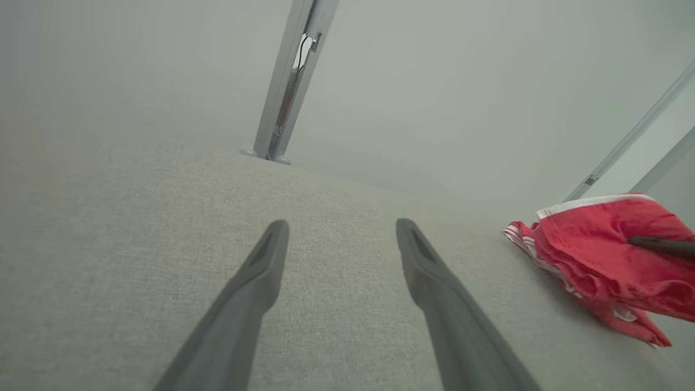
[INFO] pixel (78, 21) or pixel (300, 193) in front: pixel (300, 193)
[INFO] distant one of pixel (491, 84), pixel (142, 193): pixel (491, 84)
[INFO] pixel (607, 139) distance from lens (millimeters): 768
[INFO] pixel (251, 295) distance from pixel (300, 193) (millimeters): 194
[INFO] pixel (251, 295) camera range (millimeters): 70
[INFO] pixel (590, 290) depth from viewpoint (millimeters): 299
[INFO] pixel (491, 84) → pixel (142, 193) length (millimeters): 664
